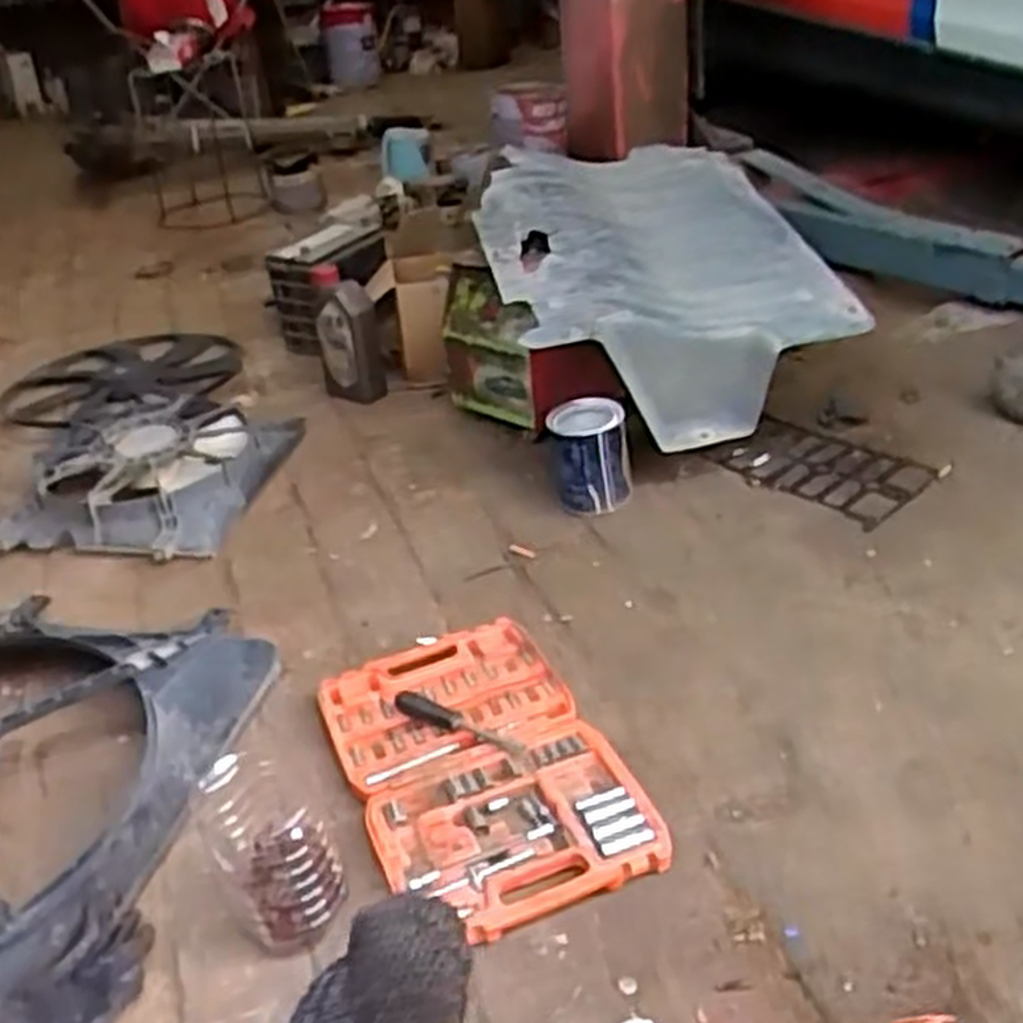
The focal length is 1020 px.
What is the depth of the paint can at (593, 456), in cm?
143.2
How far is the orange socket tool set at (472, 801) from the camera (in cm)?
104.0
